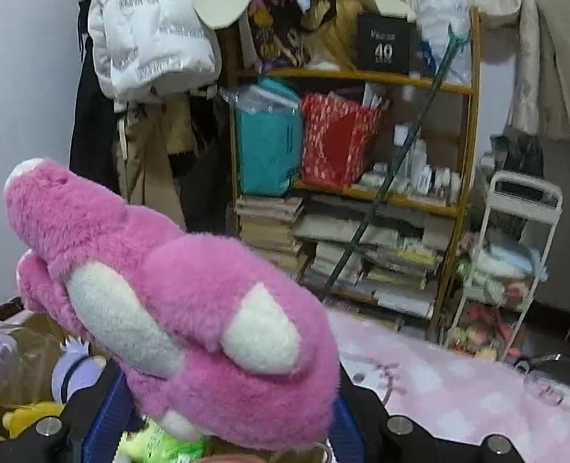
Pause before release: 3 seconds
- What depth would a depth sensor at the camera report for the pink plush toy at pixel [180, 308]? A rough figure will do. Don't use digits.
- Seven centimetres
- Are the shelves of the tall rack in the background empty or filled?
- They are filled with bags, bottles, stacks of books or papers and other items.
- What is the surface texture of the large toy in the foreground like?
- It looks soft and fuzzy, like short plush fur.
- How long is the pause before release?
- The pause before release is 3 seconds.
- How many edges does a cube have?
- A cube has 12 edges.
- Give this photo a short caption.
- Plush toy held in a cluttered room
